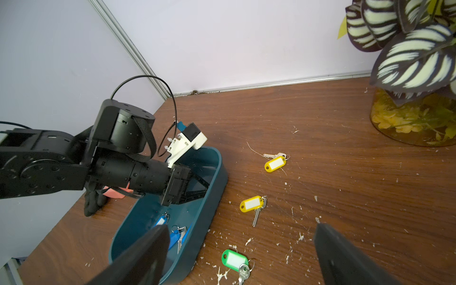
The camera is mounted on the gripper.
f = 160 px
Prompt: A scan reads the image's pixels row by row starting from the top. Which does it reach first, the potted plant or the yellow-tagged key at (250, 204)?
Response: the potted plant

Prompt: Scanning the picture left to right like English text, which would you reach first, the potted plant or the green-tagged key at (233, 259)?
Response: the green-tagged key

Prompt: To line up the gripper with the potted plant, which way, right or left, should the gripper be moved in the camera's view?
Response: right

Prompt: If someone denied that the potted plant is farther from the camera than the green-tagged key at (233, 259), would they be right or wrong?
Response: right

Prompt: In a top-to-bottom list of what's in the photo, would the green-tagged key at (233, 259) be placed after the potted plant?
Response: yes

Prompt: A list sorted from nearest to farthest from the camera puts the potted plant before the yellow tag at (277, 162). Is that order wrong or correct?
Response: correct

